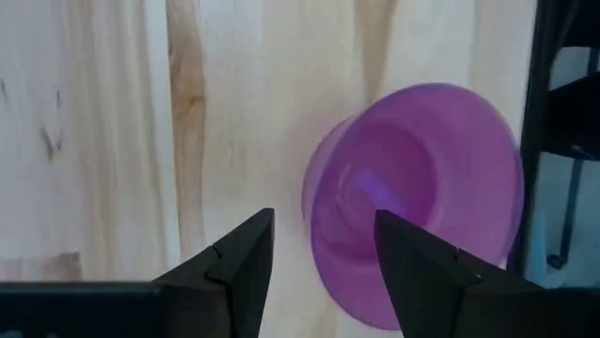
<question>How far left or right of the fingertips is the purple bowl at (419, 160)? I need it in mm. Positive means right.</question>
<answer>61</answer>
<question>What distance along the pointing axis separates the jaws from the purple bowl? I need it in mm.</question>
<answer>79</answer>
